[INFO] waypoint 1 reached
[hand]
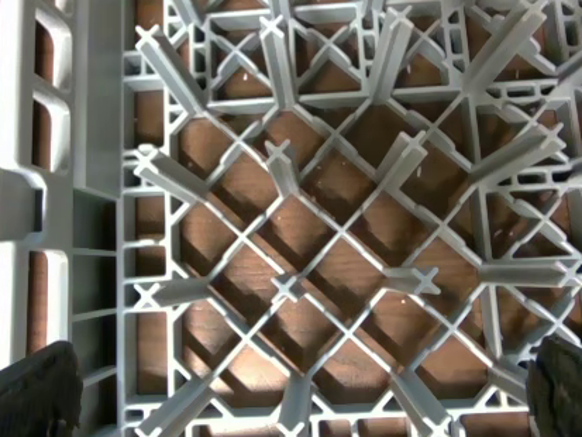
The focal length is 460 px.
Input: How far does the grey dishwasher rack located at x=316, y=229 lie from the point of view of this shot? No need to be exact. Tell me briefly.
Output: Estimated at 26 cm.
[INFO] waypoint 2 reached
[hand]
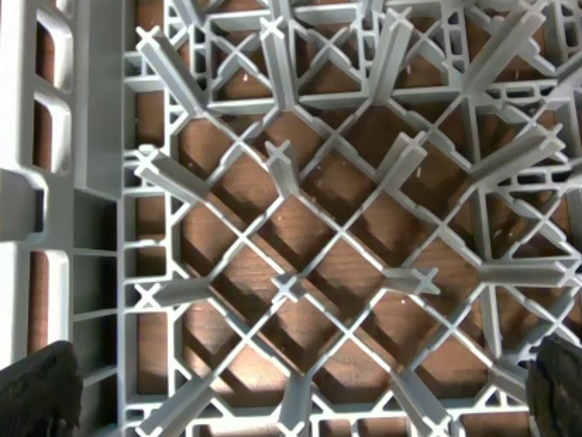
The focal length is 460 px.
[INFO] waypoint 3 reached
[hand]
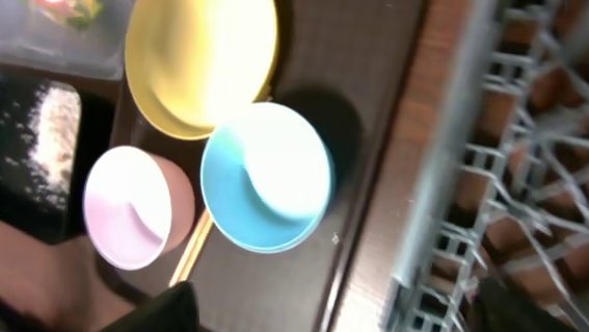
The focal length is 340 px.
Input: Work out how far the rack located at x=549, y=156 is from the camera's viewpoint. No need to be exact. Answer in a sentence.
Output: It's roughly 22 cm from the lens.
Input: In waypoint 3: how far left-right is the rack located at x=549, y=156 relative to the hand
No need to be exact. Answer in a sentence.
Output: It comes to 15 cm to the right.
